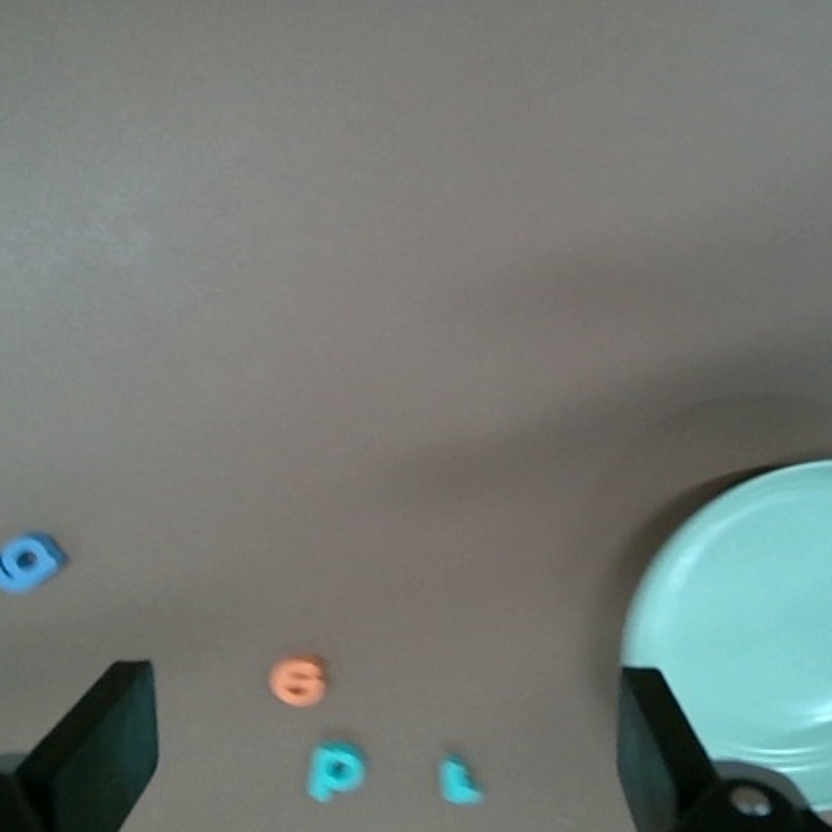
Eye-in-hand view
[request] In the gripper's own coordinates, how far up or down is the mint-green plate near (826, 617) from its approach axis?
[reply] The gripper should go 3.5 inches down.
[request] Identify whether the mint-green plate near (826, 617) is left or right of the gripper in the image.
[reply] I'd say right.
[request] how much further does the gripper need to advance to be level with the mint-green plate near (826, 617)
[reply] 9.8 inches more.
